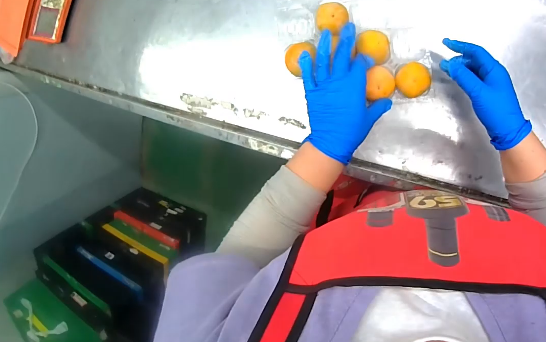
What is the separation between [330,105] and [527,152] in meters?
0.248

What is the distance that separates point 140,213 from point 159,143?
34.8 cm

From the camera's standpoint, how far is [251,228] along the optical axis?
0.387m

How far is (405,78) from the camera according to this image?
0.392m

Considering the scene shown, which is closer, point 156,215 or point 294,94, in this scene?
point 294,94

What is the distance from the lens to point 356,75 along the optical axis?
0.368 m

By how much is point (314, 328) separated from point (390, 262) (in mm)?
72

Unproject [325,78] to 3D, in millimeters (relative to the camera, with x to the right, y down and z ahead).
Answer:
(64, -117, 381)

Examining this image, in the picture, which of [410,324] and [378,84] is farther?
[378,84]

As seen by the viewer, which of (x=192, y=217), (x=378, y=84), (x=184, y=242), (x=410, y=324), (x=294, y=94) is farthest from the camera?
(x=192, y=217)

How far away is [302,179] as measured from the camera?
1.229ft

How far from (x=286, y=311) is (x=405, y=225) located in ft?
0.386

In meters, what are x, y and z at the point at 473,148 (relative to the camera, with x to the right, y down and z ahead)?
(0.318, -0.032, 0.430)

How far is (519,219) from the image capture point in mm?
206

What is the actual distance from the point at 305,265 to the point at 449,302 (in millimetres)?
110

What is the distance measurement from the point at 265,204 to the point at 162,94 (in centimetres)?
32.9

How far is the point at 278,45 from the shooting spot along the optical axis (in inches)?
18.70

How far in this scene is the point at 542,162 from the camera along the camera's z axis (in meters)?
0.259

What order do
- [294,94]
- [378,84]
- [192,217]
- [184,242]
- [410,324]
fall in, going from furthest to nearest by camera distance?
[192,217] → [184,242] → [294,94] → [378,84] → [410,324]

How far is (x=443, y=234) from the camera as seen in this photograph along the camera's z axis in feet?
0.712

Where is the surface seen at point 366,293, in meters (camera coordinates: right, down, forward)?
(0.061, 0.085, 0.197)

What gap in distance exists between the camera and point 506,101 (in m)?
0.282

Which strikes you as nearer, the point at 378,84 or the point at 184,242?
the point at 378,84
